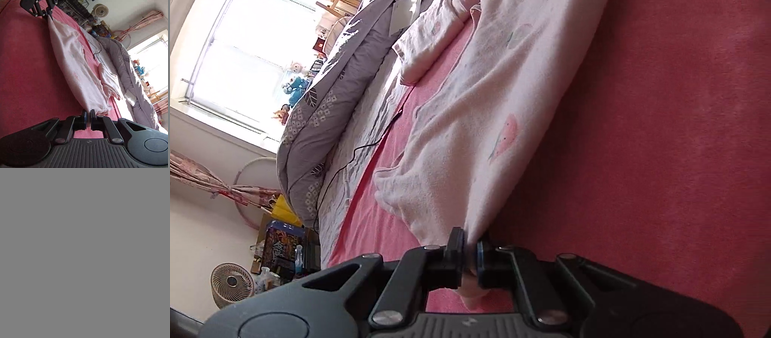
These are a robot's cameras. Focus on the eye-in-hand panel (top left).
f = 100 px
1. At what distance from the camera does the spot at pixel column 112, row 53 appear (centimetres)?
~111.2 cm
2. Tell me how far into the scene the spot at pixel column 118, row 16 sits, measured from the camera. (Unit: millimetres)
~2007 mm
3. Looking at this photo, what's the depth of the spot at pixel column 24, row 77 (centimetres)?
~14.3 cm
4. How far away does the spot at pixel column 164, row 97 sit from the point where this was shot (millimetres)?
~1809 mm
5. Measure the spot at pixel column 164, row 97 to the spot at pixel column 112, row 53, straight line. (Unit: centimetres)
~193.6 cm
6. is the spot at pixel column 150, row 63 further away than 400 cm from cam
no
